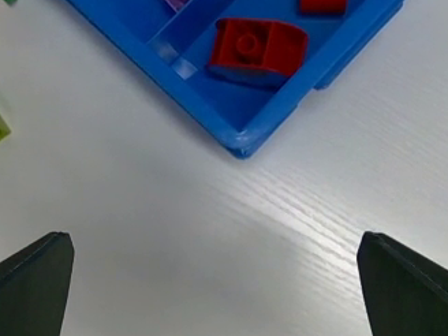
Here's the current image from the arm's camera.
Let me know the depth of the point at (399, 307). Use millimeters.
~117 mm.
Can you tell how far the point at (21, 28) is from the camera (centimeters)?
~39.4 cm.
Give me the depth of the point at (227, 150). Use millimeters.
~374 mm.
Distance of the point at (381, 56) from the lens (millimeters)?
~376 mm.
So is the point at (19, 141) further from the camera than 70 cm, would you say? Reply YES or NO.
NO.
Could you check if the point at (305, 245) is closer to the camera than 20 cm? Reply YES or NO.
NO.
